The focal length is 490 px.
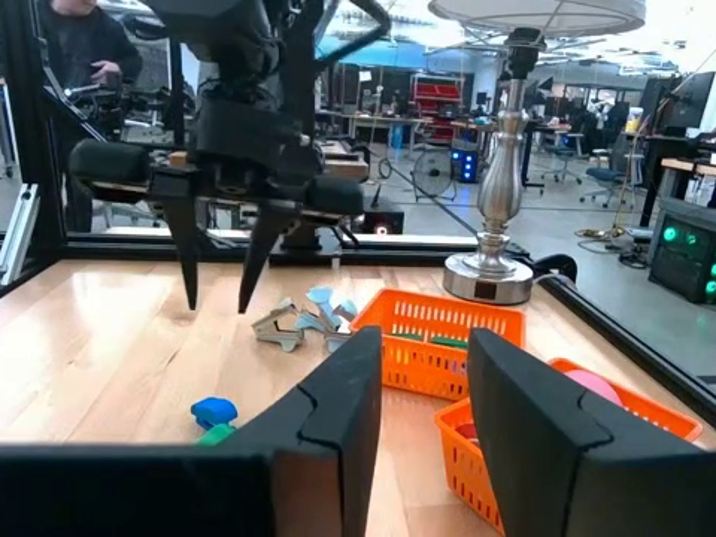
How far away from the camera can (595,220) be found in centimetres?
410.2

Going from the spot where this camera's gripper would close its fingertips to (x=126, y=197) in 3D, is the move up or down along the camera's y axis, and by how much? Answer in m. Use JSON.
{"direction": "up", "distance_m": 0.064}

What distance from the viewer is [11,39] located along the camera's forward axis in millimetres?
627

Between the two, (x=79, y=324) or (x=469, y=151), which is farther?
(x=469, y=151)

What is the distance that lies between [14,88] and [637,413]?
0.791m

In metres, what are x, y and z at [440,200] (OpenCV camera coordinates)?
(0.714, -0.583, 4.135)

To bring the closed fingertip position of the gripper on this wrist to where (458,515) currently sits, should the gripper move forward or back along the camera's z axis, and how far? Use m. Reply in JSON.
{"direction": "forward", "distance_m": 0.196}

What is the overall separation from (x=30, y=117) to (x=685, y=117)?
425.8 cm

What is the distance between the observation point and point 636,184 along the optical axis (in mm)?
3924

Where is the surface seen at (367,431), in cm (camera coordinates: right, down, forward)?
(0.2, 2.7, 7.9)

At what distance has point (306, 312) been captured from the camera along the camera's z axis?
541 millimetres

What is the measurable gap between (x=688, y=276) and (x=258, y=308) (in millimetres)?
3269

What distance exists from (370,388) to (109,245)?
0.752m

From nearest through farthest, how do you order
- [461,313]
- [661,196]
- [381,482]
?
[381,482]
[461,313]
[661,196]

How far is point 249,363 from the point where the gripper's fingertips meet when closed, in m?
0.389

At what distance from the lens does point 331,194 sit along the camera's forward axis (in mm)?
342

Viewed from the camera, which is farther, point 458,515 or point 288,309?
point 288,309

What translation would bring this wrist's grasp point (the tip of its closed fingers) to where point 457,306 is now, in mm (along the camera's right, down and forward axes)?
(87, 21, 394)

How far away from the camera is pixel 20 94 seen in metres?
0.650

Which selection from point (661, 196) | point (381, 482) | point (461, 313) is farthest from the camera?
point (661, 196)

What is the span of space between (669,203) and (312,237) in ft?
11.054

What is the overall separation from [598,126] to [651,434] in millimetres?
5008

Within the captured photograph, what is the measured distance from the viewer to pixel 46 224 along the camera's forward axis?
2.298 ft

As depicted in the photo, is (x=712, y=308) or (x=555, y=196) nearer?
(x=712, y=308)

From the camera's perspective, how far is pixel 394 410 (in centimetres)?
40.7

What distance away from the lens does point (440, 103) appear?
4.389 meters

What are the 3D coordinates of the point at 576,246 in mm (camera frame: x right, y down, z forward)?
(1680, -166, 3629)
